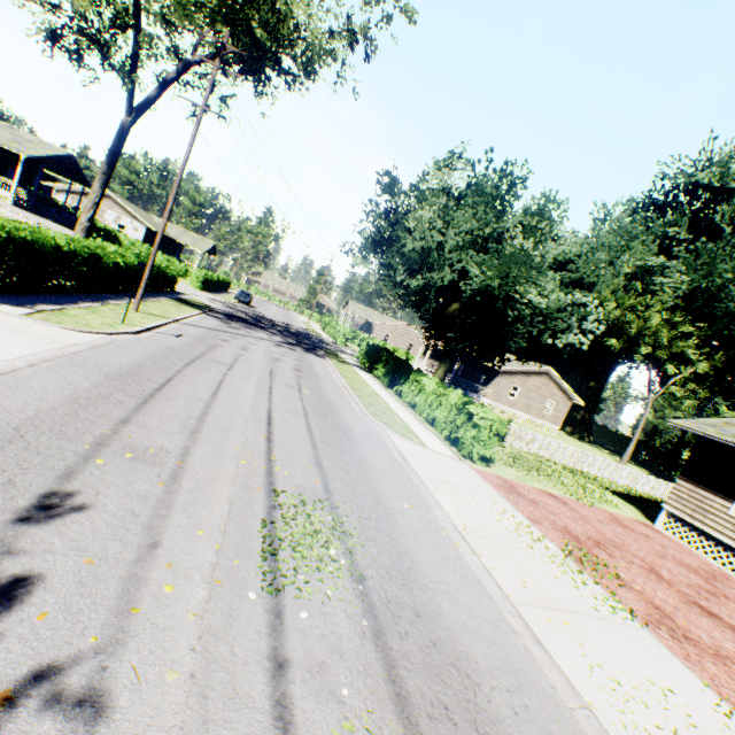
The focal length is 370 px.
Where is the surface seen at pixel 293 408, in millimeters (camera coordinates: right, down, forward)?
(-2354, 1296, 11680)

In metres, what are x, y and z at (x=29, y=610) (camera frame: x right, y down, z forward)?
(-2.84, 2.04, 3.09)

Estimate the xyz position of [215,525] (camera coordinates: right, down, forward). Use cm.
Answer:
(-208, 216, 502)

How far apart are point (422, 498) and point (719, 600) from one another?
9.29m

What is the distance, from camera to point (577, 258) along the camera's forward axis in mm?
44344

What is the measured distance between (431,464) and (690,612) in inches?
270

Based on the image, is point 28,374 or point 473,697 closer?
point 473,697

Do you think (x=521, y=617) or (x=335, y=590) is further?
(x=521, y=617)

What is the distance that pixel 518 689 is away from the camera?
4.32 metres

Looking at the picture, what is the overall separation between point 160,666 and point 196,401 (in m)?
6.66

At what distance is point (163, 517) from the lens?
4.77m

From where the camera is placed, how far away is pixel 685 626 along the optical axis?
7.79 meters

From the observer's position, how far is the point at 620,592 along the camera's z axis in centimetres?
817

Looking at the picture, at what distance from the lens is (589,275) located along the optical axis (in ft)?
144

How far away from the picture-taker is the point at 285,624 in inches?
156

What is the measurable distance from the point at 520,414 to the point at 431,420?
2647cm

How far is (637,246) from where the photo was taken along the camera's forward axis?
4528 centimetres

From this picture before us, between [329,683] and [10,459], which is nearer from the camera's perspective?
[329,683]

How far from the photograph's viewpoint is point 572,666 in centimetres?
508

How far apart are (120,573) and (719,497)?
19.7 m

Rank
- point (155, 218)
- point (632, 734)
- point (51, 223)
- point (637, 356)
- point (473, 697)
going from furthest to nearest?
1. point (155, 218)
2. point (637, 356)
3. point (51, 223)
4. point (632, 734)
5. point (473, 697)

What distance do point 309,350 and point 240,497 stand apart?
72.5ft

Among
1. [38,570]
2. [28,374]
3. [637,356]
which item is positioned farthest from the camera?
[637,356]
